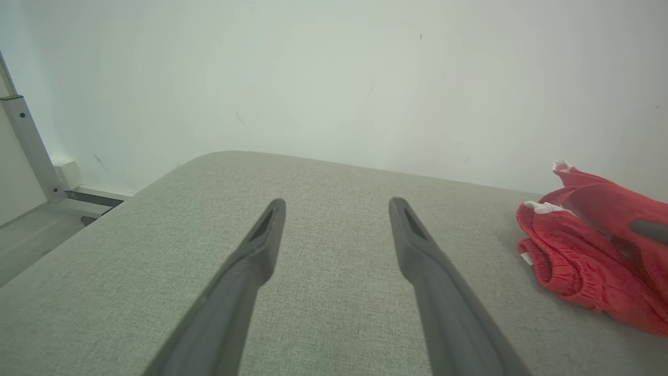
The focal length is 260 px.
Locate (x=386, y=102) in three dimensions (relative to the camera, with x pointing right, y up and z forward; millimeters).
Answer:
(121, 222, 580)

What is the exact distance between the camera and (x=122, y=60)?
1.963 feet

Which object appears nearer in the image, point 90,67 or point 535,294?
point 535,294

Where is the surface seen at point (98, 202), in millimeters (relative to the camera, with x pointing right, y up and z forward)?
(-745, -12, 772)

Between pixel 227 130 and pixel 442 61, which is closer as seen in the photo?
pixel 442 61

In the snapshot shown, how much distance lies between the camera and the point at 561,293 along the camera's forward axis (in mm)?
234

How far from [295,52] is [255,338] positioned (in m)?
0.56

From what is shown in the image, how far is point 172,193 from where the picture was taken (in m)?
0.35

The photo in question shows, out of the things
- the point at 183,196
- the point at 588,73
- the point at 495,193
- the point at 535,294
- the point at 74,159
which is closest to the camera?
the point at 535,294

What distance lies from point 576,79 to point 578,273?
0.53 metres

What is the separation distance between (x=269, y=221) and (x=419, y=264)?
2.14 inches

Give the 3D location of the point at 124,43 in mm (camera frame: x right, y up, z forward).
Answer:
(-503, 373, 580)

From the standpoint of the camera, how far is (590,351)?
0.20 meters

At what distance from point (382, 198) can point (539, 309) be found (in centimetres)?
21.4

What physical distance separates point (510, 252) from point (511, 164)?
1.381ft

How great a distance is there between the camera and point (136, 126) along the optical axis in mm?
674

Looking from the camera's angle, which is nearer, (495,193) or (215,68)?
(495,193)

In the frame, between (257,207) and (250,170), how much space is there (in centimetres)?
12.3

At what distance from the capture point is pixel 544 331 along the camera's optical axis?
0.21 m

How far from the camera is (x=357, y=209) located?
1.106 feet

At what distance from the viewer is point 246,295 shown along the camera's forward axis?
0.233ft

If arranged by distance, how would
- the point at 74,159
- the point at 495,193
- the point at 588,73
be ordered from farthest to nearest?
the point at 74,159
the point at 588,73
the point at 495,193

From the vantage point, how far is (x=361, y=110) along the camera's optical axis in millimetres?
595
